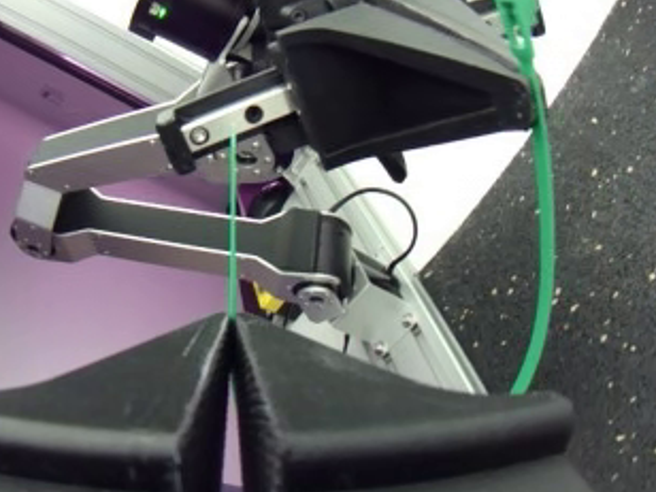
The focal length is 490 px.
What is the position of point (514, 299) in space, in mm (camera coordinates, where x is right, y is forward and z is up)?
(164, 401, -48)

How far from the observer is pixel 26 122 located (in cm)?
238.1

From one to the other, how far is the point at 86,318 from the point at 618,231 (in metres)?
1.682

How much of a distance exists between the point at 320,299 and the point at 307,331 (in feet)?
0.790

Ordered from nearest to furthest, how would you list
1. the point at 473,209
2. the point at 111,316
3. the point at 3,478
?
1. the point at 3,478
2. the point at 473,209
3. the point at 111,316

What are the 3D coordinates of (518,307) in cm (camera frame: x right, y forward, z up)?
(16.5, 39.4, -5.5)

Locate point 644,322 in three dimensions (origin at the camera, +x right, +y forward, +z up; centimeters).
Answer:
(23.2, 29.4, -6.0)

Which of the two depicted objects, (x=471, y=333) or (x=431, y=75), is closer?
(x=431, y=75)

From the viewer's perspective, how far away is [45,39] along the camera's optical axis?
0.566 m

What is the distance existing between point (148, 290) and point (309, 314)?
5.556 ft

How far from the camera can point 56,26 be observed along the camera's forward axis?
561 millimetres

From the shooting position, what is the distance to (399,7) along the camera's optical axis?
0.137 meters

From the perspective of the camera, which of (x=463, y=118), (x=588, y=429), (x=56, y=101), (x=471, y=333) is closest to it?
(x=463, y=118)

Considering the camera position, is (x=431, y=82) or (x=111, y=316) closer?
(x=431, y=82)

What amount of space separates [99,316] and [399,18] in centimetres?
177.4

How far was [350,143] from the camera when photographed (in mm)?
153

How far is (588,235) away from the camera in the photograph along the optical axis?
36.2cm

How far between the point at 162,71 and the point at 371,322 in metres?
0.471

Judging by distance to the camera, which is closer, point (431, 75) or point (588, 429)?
point (431, 75)

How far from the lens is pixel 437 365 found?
1.354ft

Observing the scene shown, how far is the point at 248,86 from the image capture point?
0.160 meters

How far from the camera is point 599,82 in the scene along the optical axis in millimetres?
395

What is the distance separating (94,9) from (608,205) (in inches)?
27.72
